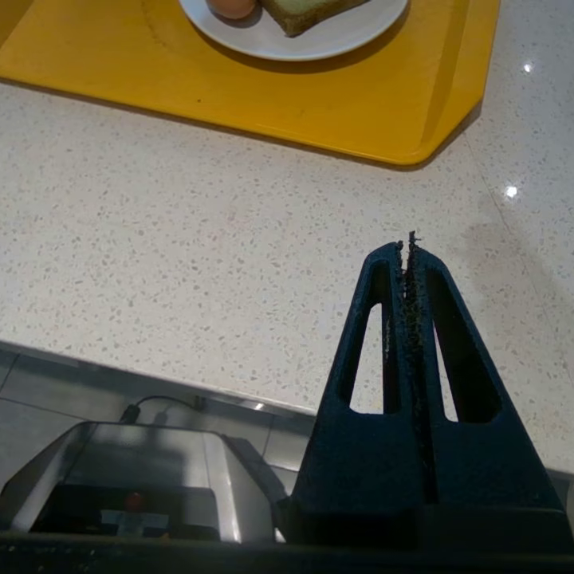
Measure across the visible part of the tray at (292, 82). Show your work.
Physical size: about 35.9 cm
Edges: (21, 82), (485, 82)
Apparent size = 485 - 21 = 464 px
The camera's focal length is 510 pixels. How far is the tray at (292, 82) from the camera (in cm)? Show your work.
Distance = focal length * physical size / apparent size = 510 * 35.9 / 464 = 39.5 cm
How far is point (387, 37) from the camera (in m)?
0.438
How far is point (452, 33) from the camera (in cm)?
42.9
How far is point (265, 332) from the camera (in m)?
0.336
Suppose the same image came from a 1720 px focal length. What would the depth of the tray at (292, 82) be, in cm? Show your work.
Distance = focal length * physical size / apparent size = 1720 * 35.9 / 464 = 133.1 cm
